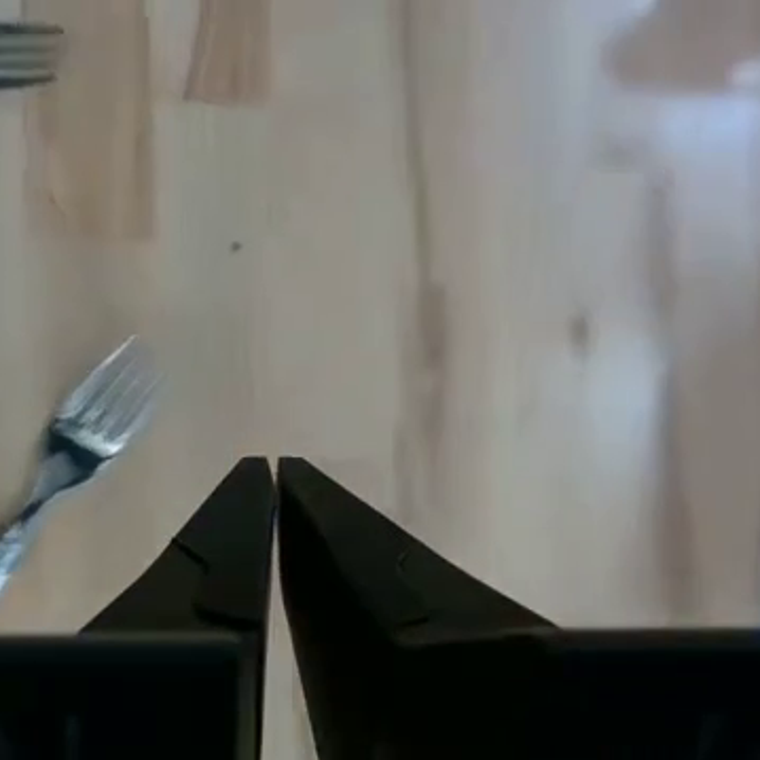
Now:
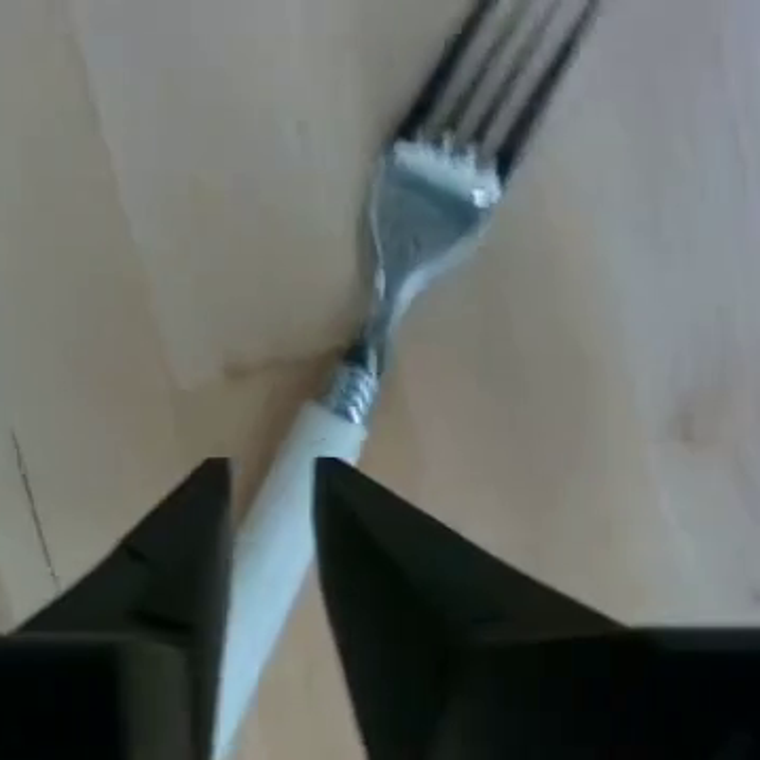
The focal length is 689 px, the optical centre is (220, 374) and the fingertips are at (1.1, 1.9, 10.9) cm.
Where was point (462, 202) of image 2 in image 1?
[92, 453]
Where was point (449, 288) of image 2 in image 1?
[75, 502]
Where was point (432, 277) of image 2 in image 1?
[65, 494]
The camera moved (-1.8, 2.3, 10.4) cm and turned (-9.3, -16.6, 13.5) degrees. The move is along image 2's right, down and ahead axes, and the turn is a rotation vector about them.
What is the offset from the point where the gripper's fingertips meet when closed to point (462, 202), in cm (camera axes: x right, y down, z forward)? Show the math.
Match in image 1: (92, 453)
Lens distortion: small
With the camera's turn undone = (92, 453) rotated by (9.3, 16.6, -13.5) degrees = (301, 345)
Shift in x = 301 - 462 = -161 px
Pixels from centre = 301 - 220 = 81 px
Depth = (focal length * move right - pixels from centre * move ahead) / shift = (689 * (-1.8) - 81 * 10.4) / (-161) = (-1240.2 - 842.4) / (-161) = -2082.6 / (-161) = 12.9 cm
Right of the camera = (x - centre x) * depth / focal length = (462 - 220) * 12.9 / 689 = 4.5 cm
Down from the camera = (y - centre y) * depth / focal length = (202 - 374) * 12.9 / 689 = -3.2 cm
From the fingertips = (right, down, depth) - fingertips = (4.5, -3.2, 12.9) - (1.1, 1.9, 10.9) = (3.4, -5.1, 2.0) cm
Between the fingers? no
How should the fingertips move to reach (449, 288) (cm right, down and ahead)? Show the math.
Match in image 1: (75, 502)
Lens distortion: small
With the camera's turn undone = (75, 502) rotated by (9.3, 16.6, -13.5) degrees = (296, 394)
Shift in x = 296 - 449 = -153 px
Pixels from centre = 296 - 220 = 76 px
Depth = (focal length * move right - pixels from centre * move ahead) / shift = (689 * (-1.8) - 76 * 10.4) / (-153) = (-1240.2 - 790.4) / (-153) = -2030.6 / (-153) = 13.3 cm
Right of the camera = (x - centre x) * depth / focal length = (449 - 220) * 13.3 / 689 = 4.4 cm
Down from the camera = (y - centre y) * depth / focal length = (288 - 374) * 13.3 / 689 = -1.7 cm
From the fingertips = (right, down, depth) - fingertips = (4.4, -1.7, 13.3) - (1.1, 1.9, 10.9) = (3.3, -3.6, 2.4) cm
Between the fingers? no
